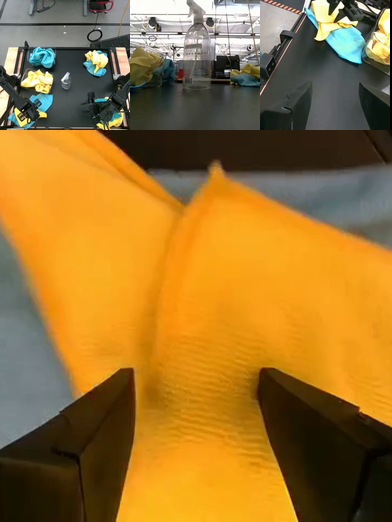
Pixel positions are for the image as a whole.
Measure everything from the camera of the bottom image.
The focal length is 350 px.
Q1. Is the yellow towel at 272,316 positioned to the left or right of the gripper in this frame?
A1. The yellow towel at 272,316? right.

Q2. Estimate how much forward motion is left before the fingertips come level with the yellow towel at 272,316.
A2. Looks like 10 millimetres.

